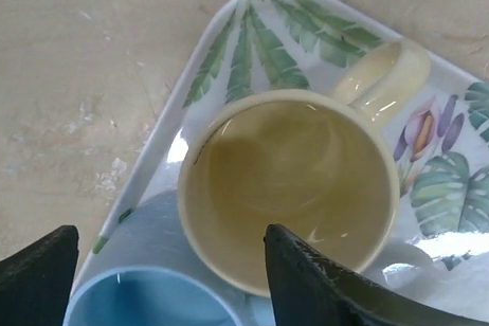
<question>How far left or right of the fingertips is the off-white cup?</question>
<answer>7.0 centimeters to the right</answer>
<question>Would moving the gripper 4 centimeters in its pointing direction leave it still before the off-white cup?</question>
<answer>Yep</answer>
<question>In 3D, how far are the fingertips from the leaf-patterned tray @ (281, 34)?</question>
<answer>13.9 centimeters</answer>
